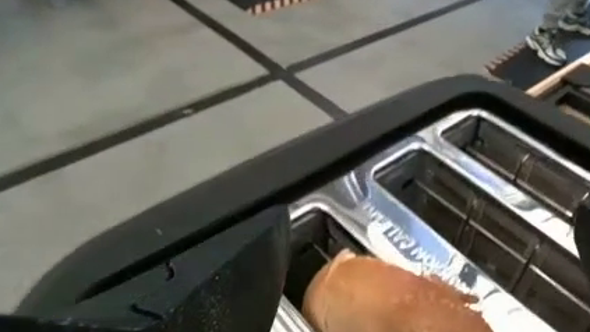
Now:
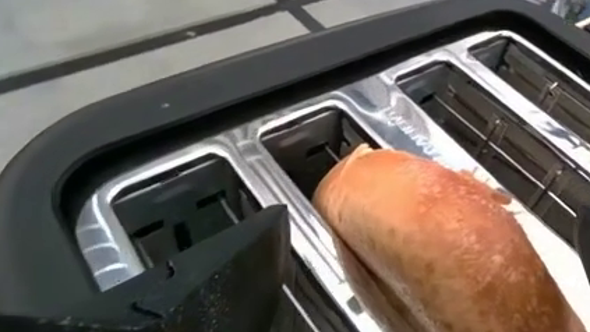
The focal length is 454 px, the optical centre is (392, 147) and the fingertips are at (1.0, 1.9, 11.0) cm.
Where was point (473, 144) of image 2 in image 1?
[457, 221]
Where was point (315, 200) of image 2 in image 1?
[305, 304]
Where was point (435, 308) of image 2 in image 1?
out of view
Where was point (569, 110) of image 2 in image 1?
[544, 179]
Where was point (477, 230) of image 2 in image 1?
out of view
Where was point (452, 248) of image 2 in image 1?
out of view
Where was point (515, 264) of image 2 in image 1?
out of view
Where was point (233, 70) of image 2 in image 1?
[222, 186]
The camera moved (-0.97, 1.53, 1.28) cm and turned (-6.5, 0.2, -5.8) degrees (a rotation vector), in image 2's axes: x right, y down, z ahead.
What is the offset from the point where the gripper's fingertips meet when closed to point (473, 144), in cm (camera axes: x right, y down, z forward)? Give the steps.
Match in image 1: (457, 221)
Lens distortion: small
Corrected for the turn = (457, 221) rotated by (6.5, -0.2, 5.8) degrees = (449, 175)
Shift in y = 175 − 144 = 31 px
Pixels from centre = 175 − 147 = 28 px
Depth = (focal length × move down − pixels from centre × move ahead) / shift = (454 × 1.53 − 28 × 1.28) / 31 = (694.62 − 35.84) / 31 = 658.78 / 31 = 21.3 cm
Right of the camera = (x − centre x) × depth / focal length = (473 − 392) × 21.3 / 454 = 3.8 cm
Down from the camera = (y − centre y) × depth / focal length = (144 − 147) × 21.3 / 454 = -0.1 cm
Offset = (right, down, depth) − fingertips = (3.8, -0.1, 21.3) − (1.0, 1.9, 11.0) = (2.8, -2.0, 10.3) cm
Would the fingertips close on that exact spot? no
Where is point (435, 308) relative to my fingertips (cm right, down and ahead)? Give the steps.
Match in image 1: out of view, so can't triangulate
Depth by eye ≈ 9.9 cm
Right of the camera = (x − centre x) × depth / focal length = (435 − 392) × 9.9 / 454 = 0.9 cm
Down from the camera = (y − centre y) × depth / focal length = (308 − 147) × 9.9 / 454 = 3.5 cm
Offset = (right, down, depth) − fingertips = (0.9, 3.5, 9.9) − (1.0, 1.9, 11.0) = (-0.1, 1.6, -1.1) cm
Would the fingertips close on that exact spot? maybe
